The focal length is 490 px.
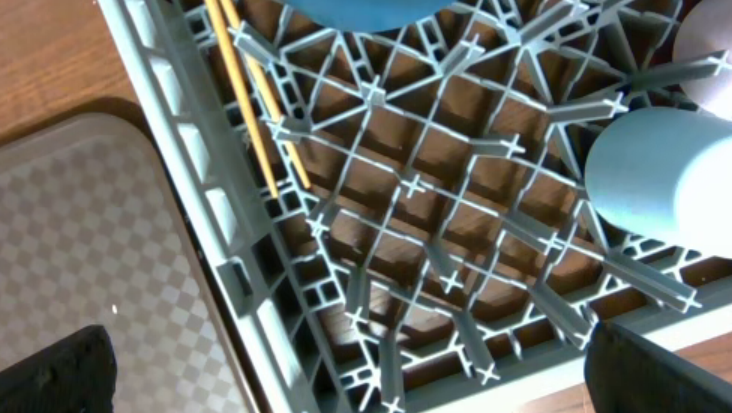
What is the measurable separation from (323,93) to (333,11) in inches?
3.59

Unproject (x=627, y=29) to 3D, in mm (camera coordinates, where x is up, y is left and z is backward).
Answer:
(113, -166, -313)

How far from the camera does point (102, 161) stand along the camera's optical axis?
0.342 meters

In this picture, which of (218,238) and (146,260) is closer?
(218,238)

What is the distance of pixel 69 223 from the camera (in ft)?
1.143

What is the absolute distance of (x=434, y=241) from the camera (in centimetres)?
32.5

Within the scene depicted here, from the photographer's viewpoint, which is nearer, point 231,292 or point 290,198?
point 231,292

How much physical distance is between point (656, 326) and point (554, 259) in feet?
0.246

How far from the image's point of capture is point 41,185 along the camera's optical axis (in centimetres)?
34.5

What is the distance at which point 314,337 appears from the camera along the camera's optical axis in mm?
339

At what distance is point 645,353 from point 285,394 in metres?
0.210

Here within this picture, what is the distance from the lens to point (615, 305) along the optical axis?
34.6 centimetres

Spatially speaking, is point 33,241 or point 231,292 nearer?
point 231,292

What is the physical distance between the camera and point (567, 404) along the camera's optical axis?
36.3cm

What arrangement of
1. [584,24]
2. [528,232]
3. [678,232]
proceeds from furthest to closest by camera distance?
[584,24] > [528,232] > [678,232]

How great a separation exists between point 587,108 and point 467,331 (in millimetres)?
152

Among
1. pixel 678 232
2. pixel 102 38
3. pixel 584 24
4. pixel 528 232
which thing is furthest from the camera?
pixel 102 38

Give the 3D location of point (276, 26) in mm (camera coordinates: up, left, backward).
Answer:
(121, 60, -320)

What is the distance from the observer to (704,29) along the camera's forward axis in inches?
11.04

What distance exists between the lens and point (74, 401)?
81mm

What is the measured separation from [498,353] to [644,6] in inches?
9.69

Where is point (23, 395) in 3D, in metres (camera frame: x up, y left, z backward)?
(-0.027, 0.049, -0.068)

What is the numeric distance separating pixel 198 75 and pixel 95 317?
20.1cm
